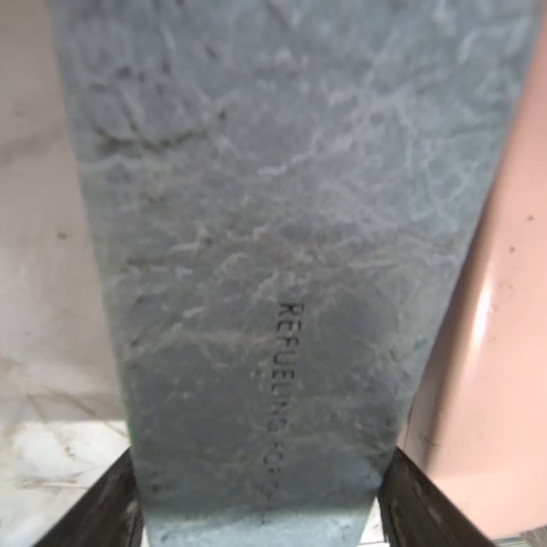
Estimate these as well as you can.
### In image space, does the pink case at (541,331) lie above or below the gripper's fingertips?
The pink case at (541,331) appears above the gripper's fingertips in the image.

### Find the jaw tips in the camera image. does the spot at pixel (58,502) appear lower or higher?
The spot at pixel (58,502) is lower in the camera image.

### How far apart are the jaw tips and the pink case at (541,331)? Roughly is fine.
The distance separating the pink case at (541,331) from the fingertips is 0.08 m.

